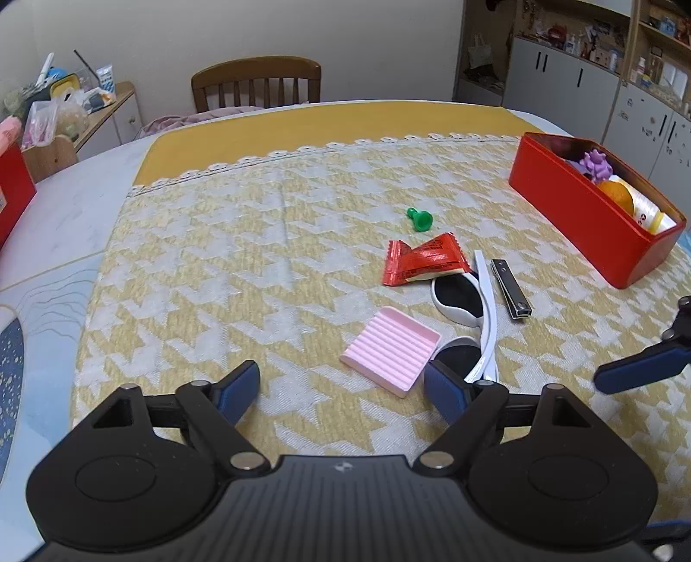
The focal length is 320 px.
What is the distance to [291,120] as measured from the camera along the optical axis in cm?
42.4

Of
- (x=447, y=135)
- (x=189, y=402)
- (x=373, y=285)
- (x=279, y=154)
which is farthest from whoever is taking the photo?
(x=447, y=135)

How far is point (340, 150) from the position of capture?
0.35 metres

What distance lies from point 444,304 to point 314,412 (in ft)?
0.34

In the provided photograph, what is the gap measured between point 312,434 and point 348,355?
4.7 centimetres

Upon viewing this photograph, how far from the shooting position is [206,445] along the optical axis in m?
0.07

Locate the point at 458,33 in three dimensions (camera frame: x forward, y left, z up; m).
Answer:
(1.001, -0.496, 1.094)

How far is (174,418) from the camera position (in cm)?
8.3

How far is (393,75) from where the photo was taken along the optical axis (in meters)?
1.10

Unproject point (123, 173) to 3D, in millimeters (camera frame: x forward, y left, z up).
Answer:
(347, 299, 157)

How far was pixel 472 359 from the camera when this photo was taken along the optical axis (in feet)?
0.53

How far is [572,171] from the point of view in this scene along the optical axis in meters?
0.23

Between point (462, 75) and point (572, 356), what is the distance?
3335mm

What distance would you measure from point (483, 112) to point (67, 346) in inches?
27.49

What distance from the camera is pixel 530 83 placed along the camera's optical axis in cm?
181.1

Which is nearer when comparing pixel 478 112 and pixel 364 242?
pixel 364 242

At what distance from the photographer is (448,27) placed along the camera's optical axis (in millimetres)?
971

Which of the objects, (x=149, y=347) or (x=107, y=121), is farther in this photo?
(x=107, y=121)

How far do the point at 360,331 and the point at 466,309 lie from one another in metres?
0.07

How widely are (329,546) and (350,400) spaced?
12.6cm

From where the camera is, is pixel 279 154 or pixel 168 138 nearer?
pixel 279 154

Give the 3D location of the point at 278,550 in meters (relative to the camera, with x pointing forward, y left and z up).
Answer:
(0.035, 0.009, -0.039)

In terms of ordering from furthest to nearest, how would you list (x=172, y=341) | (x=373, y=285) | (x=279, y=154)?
(x=279, y=154) → (x=373, y=285) → (x=172, y=341)
